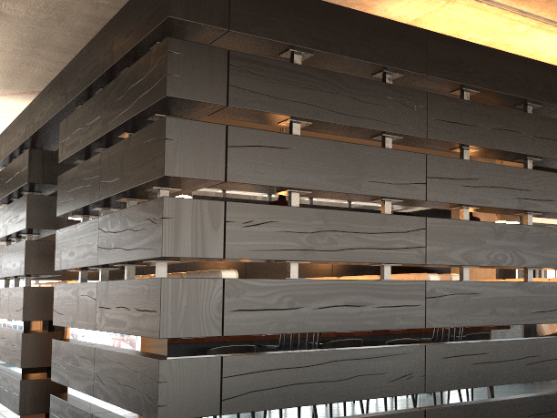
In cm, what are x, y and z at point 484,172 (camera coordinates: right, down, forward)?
(129, -25, 478)

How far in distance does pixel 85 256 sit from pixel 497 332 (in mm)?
2628

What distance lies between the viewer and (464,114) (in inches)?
187

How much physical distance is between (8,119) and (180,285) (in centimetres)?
658

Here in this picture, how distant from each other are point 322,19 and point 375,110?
22.4 inches

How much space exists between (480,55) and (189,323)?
8.07ft

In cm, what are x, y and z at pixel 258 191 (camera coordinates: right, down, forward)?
(-10, -9, 441)

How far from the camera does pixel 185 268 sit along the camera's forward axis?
999 centimetres

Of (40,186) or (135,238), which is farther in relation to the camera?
(40,186)

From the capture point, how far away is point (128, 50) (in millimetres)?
4661

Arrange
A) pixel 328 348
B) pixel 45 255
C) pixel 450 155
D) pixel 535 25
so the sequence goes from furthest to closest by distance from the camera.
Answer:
pixel 450 155 → pixel 45 255 → pixel 535 25 → pixel 328 348

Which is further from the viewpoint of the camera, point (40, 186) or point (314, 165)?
point (40, 186)

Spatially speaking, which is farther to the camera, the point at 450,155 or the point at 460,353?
the point at 450,155

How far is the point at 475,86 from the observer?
15.8 ft

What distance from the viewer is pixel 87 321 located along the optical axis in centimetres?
516

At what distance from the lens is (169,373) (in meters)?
3.88

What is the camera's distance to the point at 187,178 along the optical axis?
401cm

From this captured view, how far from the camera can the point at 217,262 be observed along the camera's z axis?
33.3 feet

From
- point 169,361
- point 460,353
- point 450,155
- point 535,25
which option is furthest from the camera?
point 450,155

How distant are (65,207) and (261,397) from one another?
2.49m

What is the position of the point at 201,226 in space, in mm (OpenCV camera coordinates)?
(-349, 88, 4011)

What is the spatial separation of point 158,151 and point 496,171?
6.78ft

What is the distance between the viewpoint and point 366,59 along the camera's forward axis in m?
4.48
